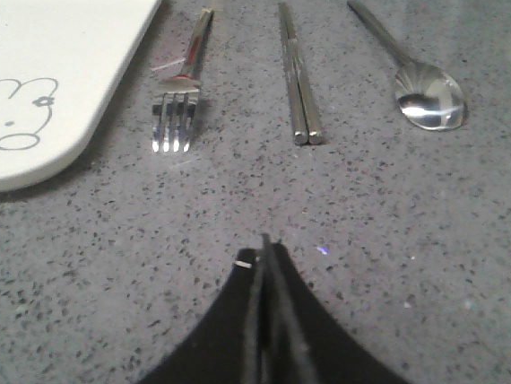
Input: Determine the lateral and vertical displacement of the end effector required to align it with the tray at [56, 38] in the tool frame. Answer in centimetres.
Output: You'd go 14.5 cm to the left and 4.1 cm up.
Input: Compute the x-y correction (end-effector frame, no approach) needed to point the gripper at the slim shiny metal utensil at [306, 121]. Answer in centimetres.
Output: Adjust 2.2 cm to the right and 1.0 cm up.
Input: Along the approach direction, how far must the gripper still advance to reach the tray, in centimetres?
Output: It's 22.5 cm.
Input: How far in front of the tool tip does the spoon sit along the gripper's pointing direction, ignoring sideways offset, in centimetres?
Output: About 13.7 cm.
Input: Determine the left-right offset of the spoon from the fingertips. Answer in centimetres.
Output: Close to 8.9 cm to the right.
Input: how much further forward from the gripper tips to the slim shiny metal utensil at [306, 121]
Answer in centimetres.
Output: 12.0 cm in the pointing direction.
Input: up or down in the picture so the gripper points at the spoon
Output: Head up to aim at the spoon.
